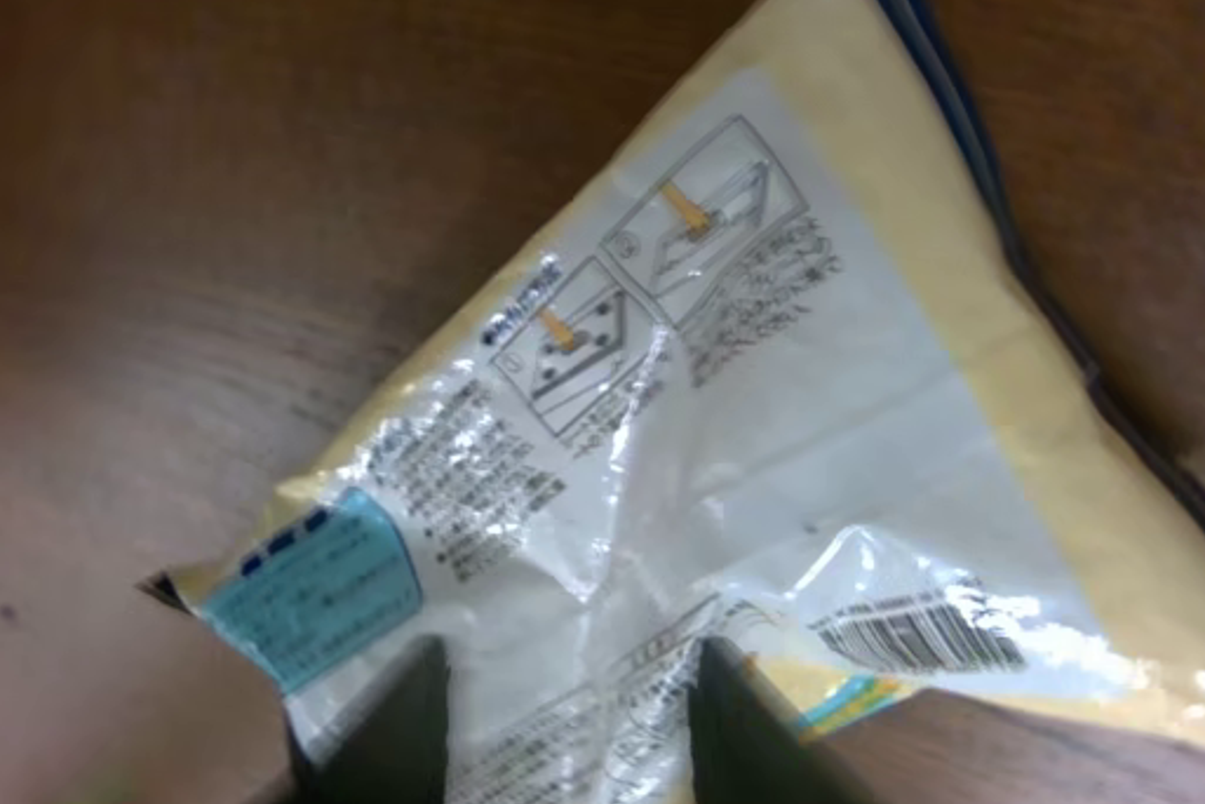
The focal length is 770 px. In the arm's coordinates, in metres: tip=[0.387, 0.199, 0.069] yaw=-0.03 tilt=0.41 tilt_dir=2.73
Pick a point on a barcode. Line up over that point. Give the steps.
Barcode: at (957, 647)
Going straight down, the gripper lands at: (703, 465)
Offset right in the image ~ 0.049 m
Offset up in the image ~ -0.014 m
Image right, in the arm's axes = (cos(yaw), sin(yaw)) = (cos(-0.03), sin(-0.03)) = (1.000, -0.030)
Image up, in the arm's axes = (-sin(yaw), cos(yaw)) = (0.030, 1.000)
Move = offset right * image right + offset up * image up = 0.049 * (1.000, -0.030) + (-0.014) * (0.030, 1.000) = (0.049, -0.015) m
New position = tip + move = (0.387, 0.199) + (0.049, -0.015) = (0.436, 0.184) m
Length of the move = sqrt(0.049**2 + (-0.015)**2) = 0.051 m
Lined up already (within 0.02 m)? 0.051 >= 0.02, so no
